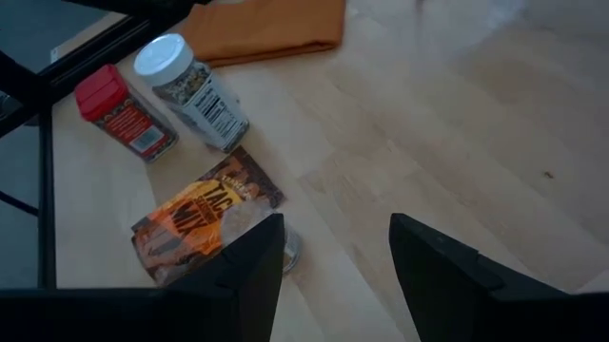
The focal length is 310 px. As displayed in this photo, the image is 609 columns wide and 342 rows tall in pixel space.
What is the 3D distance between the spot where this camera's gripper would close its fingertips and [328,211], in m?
0.139

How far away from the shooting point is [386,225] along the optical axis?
227 millimetres

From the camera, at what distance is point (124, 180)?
338 millimetres

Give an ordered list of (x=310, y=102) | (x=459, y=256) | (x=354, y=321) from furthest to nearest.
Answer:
(x=310, y=102) → (x=354, y=321) → (x=459, y=256)

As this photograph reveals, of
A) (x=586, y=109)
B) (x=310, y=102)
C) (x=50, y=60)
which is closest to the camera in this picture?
(x=586, y=109)

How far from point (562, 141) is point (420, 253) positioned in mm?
211

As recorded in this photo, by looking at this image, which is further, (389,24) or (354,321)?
(389,24)

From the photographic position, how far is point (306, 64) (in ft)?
1.123

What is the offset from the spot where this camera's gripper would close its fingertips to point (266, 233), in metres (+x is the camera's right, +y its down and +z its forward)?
(-0.022, -0.001, -0.023)

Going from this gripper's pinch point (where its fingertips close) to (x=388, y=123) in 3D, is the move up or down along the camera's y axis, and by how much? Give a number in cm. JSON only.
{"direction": "up", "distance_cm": 6.2}

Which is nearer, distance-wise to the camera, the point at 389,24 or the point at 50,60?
the point at 389,24

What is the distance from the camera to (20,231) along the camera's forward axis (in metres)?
0.351

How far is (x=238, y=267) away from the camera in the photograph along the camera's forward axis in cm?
6.6

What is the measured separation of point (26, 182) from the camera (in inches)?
15.53

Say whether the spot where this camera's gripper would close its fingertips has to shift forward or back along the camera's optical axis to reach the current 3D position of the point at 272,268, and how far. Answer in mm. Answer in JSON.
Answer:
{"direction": "back", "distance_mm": 25}

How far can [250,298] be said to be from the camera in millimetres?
65

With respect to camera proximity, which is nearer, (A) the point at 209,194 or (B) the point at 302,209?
(B) the point at 302,209

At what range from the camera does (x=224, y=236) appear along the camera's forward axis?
195mm

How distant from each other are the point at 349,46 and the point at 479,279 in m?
0.317

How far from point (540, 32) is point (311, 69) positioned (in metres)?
0.212

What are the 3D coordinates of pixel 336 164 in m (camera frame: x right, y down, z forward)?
(0.025, -0.006, 0.266)

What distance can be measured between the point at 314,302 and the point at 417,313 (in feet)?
0.469

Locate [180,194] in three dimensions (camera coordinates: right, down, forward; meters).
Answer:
(-0.117, 0.020, 0.284)

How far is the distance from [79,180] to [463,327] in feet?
1.391

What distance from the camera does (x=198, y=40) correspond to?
402 mm

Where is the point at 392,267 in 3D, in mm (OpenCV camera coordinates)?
(59, 66, 212)

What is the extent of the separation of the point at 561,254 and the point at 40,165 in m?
0.551
